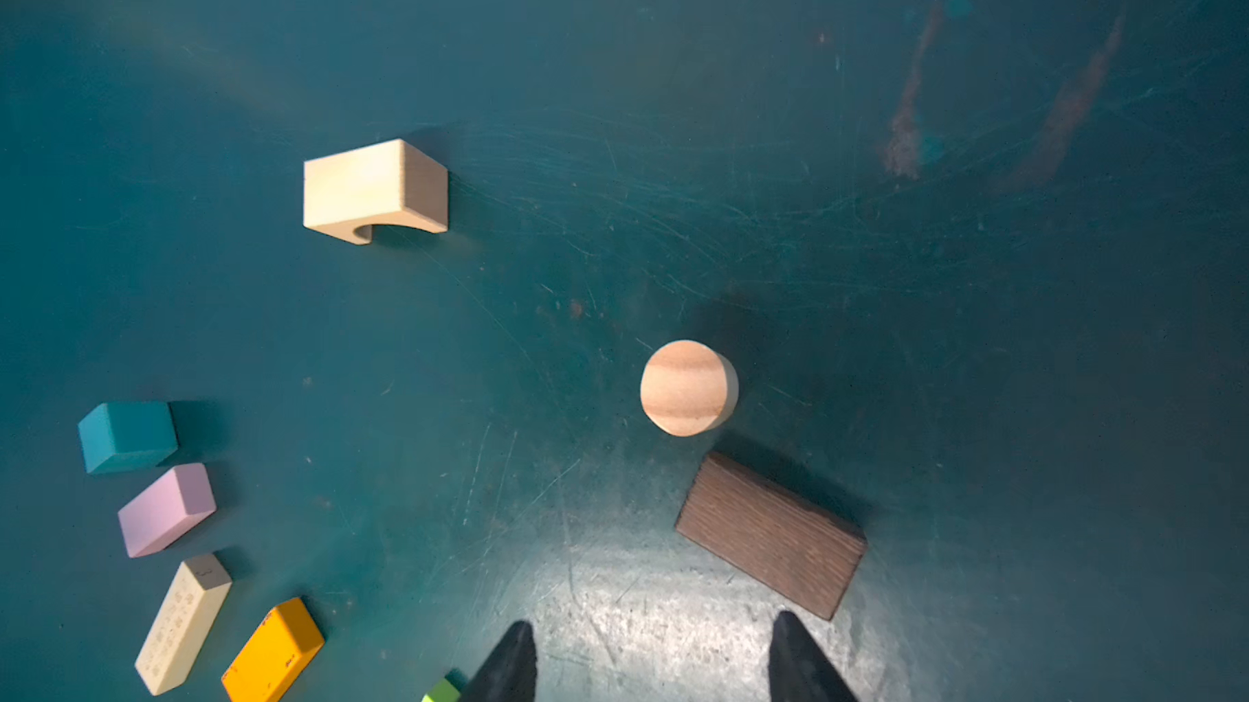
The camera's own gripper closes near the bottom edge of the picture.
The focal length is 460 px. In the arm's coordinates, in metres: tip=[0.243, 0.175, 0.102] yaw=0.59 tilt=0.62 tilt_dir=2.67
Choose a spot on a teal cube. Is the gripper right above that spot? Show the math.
Teal cube: at (125, 433)
Going straight down, the gripper lands at: (706, 540)
Offset right in the picture: about -0.339 m
Offset up in the picture: about 0.032 m
Picture right, in the arm's axes = (cos(yaw), sin(yaw)) = (cos(0.59), sin(0.59)) = (0.831, 0.556)
Picture up, in the arm's axes = (-sin(yaw), cos(yaw)) = (-0.556, 0.831)
Move = offset right * picture right + offset up * picture up = -0.339 * (0.831, 0.556) + 0.032 * (-0.556, 0.831) = (-0.300, -0.162) m
Goal = tip + move = (0.243, 0.175) + (-0.300, -0.162) = (-0.057, 0.013) m
Length of the move = sqrt((-0.300)^2 + (-0.162)^2) = 0.341 m
Lined up (within 0.02 m)? 0.341 >= 0.02, so no
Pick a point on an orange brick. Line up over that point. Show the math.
Orange brick: at (286, 642)
Going straight down, the gripper lands at: (706, 540)
Offset right in the picture: about -0.218 m
Offset up in the picture: about -0.066 m
Picture right, in the arm's axes = (cos(yaw), sin(yaw)) = (cos(0.59), sin(0.59)) = (0.831, 0.556)
Picture up, in the arm's axes = (-sin(yaw), cos(yaw)) = (-0.556, 0.831)
Move = offset right * picture right + offset up * picture up = -0.218 * (0.831, 0.556) + (-0.066) * (-0.556, 0.831) = (-0.144, -0.176) m
Goal = tip + move = (0.243, 0.175) + (-0.144, -0.176) = (0.099, -0.001) m
Length of the move = sqrt((-0.144)^2 + (-0.176)^2) = 0.227 m
Lined up before moving (within 0.02 m)? 0.227 >= 0.02, so no
